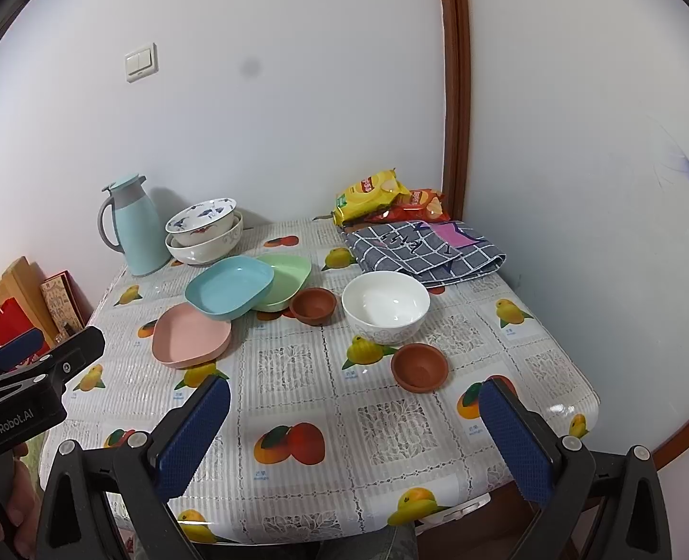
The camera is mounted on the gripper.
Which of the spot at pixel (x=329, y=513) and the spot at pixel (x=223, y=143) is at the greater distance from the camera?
Probably the spot at pixel (x=223, y=143).
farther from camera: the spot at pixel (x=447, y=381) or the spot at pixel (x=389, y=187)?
The spot at pixel (x=389, y=187), by depth.
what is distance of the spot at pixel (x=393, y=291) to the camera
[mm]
Looks like 446mm.
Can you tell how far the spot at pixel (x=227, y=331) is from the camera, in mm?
415mm or so.
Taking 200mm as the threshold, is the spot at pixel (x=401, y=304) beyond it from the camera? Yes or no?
yes
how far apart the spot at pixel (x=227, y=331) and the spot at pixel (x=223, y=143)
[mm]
roughly 489mm
